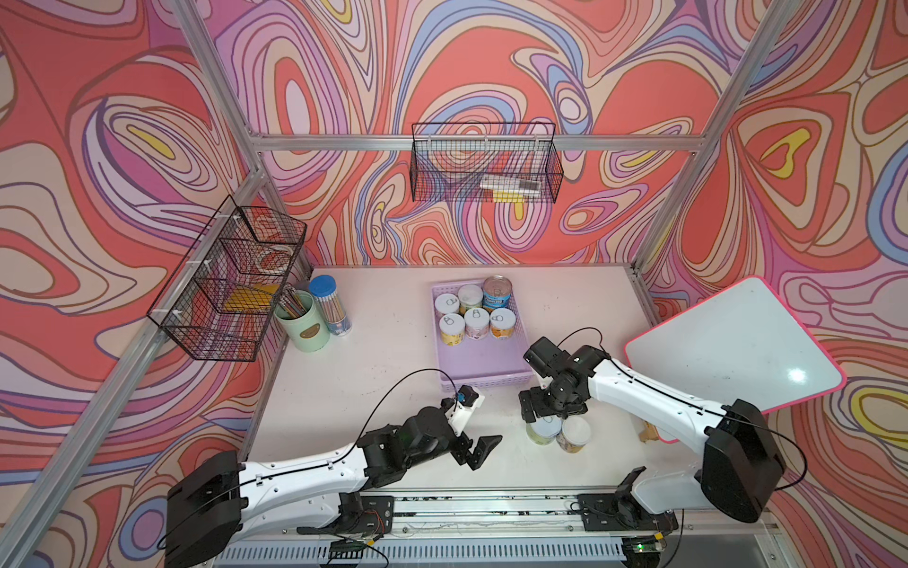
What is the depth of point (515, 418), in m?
0.886
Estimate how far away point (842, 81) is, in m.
0.600
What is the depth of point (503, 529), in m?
0.745
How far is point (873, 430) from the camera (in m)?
0.563
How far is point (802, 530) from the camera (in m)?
0.688
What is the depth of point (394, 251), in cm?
121.5
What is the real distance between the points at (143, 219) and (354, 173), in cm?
51.2
